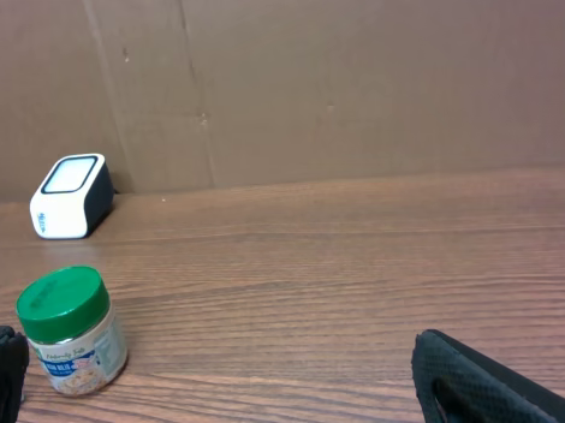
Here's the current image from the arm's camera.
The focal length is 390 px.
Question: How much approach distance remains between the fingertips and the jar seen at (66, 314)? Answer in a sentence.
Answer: The jar seen at (66, 314) lies ahead of the gripper tips, along the gripper axis, by 148 mm.

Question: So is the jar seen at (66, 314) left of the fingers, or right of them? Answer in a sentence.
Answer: Horizontally, the jar seen at (66, 314) is offset from the gripper to the left.

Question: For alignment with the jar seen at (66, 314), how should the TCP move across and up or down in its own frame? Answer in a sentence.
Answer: The gripper should go 116 mm to the left and 116 mm down.

